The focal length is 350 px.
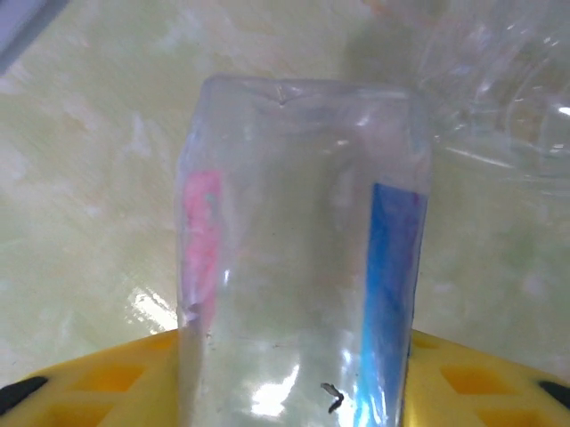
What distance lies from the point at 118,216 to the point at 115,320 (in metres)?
0.039

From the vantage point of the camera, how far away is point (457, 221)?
12.7 centimetres

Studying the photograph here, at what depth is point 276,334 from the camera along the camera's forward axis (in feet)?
0.260

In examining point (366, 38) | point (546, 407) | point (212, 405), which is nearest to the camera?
point (546, 407)

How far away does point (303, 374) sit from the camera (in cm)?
7.7

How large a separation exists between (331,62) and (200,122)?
50mm

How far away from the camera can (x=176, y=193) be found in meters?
0.122

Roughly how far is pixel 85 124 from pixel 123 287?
59mm

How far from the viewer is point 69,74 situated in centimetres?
11.9

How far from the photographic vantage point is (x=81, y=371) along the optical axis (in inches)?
2.70

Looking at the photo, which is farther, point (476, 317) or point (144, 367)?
point (476, 317)

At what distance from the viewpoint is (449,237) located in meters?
0.128

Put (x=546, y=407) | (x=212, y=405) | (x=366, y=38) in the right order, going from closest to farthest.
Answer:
(x=546, y=407), (x=212, y=405), (x=366, y=38)

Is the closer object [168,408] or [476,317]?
[168,408]

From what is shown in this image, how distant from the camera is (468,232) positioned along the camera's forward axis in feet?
0.419

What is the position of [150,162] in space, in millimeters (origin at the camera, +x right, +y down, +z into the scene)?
(-47, -18, 122)

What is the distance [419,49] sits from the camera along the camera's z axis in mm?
121

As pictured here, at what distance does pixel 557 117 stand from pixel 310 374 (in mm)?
125

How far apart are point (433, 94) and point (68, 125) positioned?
0.420 ft

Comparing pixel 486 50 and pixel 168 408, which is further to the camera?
pixel 486 50

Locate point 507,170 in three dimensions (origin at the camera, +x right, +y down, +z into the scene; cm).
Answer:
(8.1, -1.6, 12.6)

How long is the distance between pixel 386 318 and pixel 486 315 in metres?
0.079

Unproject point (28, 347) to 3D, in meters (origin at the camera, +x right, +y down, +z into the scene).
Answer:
(-0.094, 0.049, 0.127)
